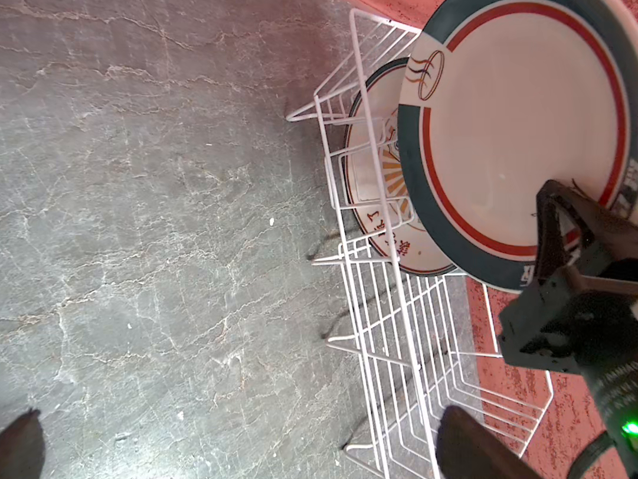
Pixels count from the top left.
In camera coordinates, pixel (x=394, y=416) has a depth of 53.6 centimetres.
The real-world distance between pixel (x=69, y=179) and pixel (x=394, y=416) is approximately 45.5 centimetres.
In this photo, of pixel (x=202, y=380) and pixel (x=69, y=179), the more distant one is pixel (x=202, y=380).
